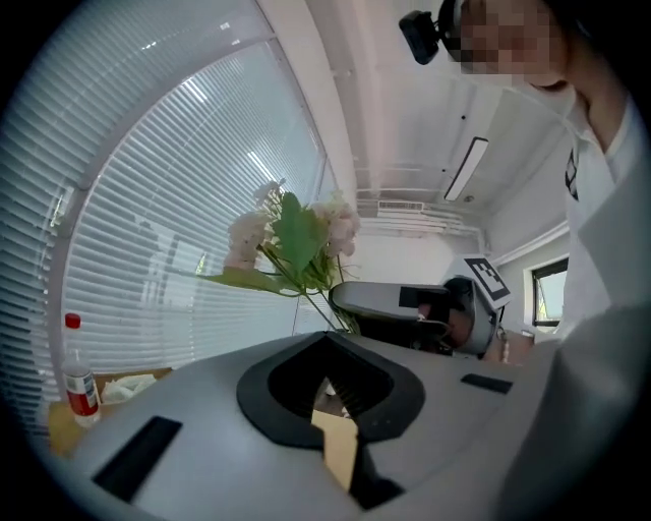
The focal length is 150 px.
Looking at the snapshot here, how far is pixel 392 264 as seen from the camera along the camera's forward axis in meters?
3.14

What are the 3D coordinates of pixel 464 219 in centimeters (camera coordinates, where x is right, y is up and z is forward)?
(300.2, 86.8, 254.3)

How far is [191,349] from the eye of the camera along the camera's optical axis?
0.35m

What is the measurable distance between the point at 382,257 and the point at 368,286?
10.999ft

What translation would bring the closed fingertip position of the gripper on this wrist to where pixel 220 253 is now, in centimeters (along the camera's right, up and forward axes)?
(-36.3, 7.4, 35.9)

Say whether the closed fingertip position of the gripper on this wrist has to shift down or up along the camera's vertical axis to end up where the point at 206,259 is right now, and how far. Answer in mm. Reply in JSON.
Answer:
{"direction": "up", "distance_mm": 53}

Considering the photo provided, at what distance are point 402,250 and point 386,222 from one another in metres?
0.73

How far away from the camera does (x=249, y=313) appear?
0.62 metres

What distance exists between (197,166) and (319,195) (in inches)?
41.08

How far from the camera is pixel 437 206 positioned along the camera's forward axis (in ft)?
9.00

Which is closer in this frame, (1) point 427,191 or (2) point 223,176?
(2) point 223,176

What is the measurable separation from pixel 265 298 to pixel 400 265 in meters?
3.05

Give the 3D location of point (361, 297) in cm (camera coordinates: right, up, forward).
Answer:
(3.1, -3.2, 12.4)

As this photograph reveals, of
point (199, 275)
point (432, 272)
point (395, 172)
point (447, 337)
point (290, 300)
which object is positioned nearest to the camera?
point (447, 337)

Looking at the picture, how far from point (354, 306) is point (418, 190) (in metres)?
3.40

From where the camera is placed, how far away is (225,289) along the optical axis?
49.7 cm

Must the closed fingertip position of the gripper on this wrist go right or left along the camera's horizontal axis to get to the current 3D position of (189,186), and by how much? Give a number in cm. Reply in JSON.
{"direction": "left", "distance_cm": 39.3}

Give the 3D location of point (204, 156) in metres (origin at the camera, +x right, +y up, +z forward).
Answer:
(-0.370, 0.324, 0.352)

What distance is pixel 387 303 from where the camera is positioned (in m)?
0.11

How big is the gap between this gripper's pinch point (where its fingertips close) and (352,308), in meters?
0.02

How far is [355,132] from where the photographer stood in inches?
75.67

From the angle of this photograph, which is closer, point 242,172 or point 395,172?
point 242,172

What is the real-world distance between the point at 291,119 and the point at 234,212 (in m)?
0.75

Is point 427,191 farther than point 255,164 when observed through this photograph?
Yes

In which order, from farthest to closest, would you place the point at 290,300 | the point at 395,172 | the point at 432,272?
the point at 432,272, the point at 395,172, the point at 290,300

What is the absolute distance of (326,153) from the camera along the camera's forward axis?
1.28 metres

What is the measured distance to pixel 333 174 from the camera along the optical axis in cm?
155.5
